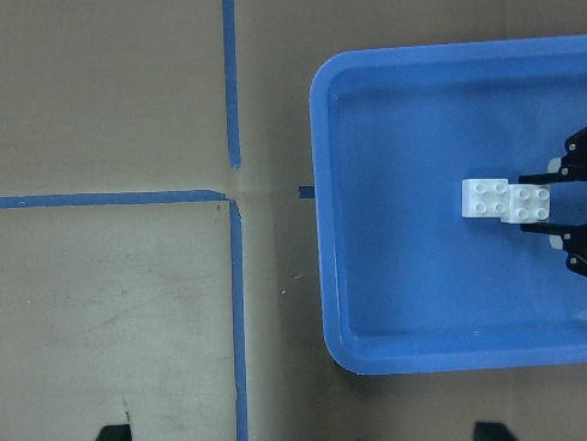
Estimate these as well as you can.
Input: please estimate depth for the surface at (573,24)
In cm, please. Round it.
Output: 49 centimetres
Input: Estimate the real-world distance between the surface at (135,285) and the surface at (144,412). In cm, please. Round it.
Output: 12 centimetres
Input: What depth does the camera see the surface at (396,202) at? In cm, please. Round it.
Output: 49 centimetres
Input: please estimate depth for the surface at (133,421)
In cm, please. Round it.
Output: 49 centimetres
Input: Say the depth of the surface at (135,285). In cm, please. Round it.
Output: 49 centimetres
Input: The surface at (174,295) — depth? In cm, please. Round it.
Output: 49 centimetres
